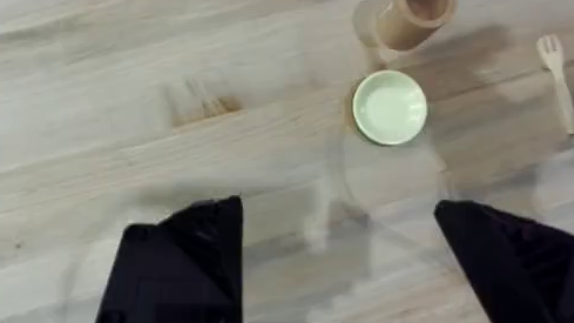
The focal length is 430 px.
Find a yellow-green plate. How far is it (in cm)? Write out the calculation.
Pixel: (390, 103)
Edge pixels: (352, 108), (426, 108)
Size in pixels = 426 − 352 = 74 px
True size ≈ 8.0 cm
Distance = focal length × true size / size in pixels = 430 × 8.0 / 74 = 46.5 cm
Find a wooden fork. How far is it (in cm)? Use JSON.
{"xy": [548, 42], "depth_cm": 47.8}
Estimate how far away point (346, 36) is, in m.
0.46
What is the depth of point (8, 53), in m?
0.43
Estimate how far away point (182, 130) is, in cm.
44.2
